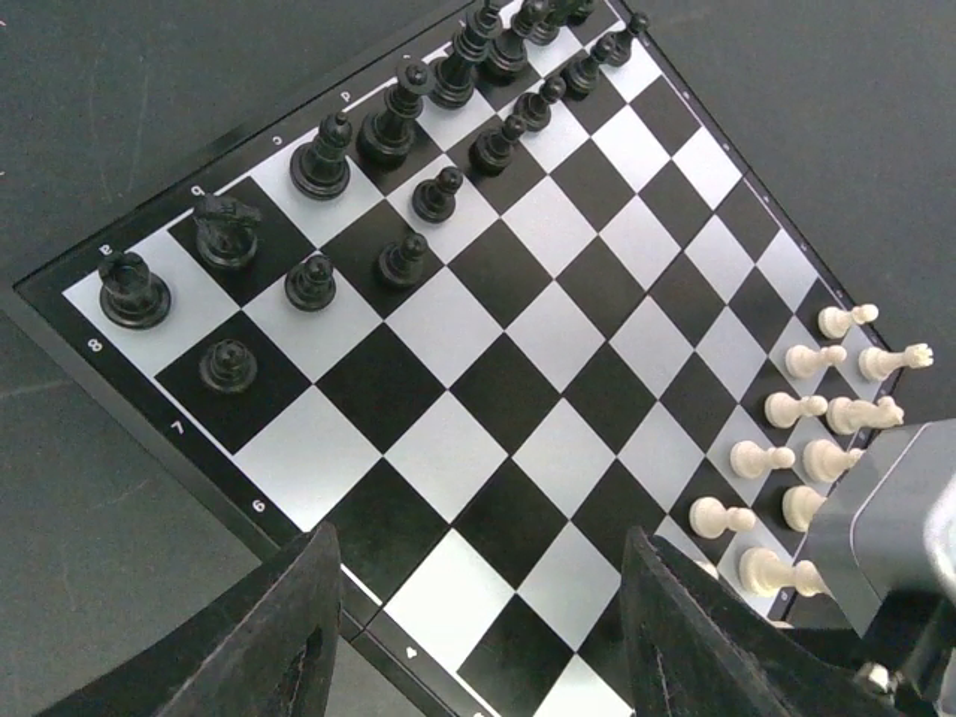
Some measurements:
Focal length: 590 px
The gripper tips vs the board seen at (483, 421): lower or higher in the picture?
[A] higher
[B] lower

[B] lower

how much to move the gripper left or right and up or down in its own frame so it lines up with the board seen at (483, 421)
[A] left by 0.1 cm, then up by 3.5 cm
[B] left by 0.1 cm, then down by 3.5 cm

[B] left by 0.1 cm, then down by 3.5 cm

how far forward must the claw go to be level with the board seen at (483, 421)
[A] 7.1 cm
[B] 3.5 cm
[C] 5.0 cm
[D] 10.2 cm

[D] 10.2 cm

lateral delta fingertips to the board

left by 0.1 cm

